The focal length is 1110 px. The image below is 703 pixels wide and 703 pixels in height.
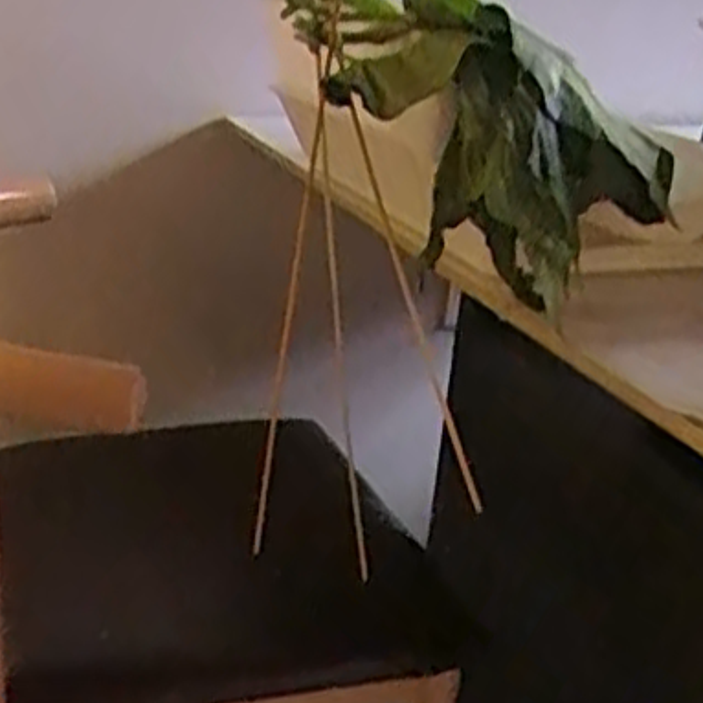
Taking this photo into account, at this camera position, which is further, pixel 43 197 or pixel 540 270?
pixel 43 197

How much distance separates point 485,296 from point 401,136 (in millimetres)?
110

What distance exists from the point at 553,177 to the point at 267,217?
479mm

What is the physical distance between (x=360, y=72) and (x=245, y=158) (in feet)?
1.527

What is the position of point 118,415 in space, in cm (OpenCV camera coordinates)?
(-13.8, 3.8, 65.3)

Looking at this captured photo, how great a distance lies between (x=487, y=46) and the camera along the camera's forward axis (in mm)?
584

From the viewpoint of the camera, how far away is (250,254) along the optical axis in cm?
103.0

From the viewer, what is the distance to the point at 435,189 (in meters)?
0.636

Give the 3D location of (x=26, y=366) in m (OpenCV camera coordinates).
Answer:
(-0.196, 0.009, 0.668)

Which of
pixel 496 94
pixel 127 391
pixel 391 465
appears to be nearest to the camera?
pixel 496 94

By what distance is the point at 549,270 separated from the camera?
1.924 ft

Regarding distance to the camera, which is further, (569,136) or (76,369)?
(76,369)

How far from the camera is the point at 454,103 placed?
60.3cm

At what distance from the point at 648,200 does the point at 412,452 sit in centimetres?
37.7

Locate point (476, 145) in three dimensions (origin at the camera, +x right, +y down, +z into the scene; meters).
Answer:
(0.066, -0.109, 0.595)

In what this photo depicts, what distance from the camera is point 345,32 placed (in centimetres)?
65.5

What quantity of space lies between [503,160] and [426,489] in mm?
420

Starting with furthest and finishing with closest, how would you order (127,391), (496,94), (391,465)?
(391,465), (127,391), (496,94)

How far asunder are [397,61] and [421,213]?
0.300 feet

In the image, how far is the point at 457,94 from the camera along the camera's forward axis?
0.597 m

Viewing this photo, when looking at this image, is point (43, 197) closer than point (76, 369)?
No

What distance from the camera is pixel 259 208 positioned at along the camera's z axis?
1.031m
